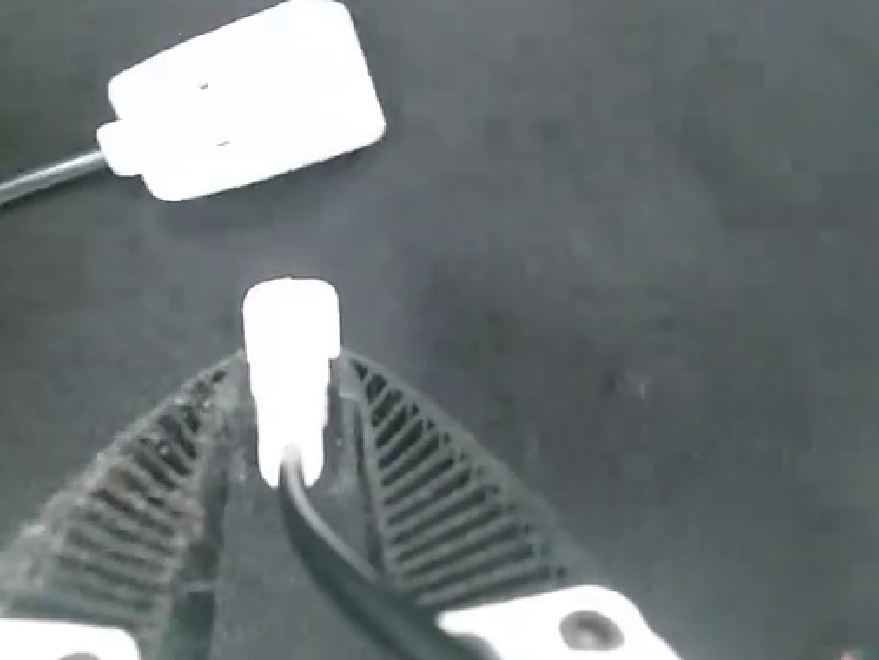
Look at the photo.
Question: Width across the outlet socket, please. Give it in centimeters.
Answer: From the image, the width of the outlet socket is estimated at 3.3 centimeters.

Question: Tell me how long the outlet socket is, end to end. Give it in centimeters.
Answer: At full length, the outlet socket measures close to 6.1 centimeters.

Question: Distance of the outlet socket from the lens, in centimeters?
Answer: The outlet socket sits 16.6 centimeters from the camera.

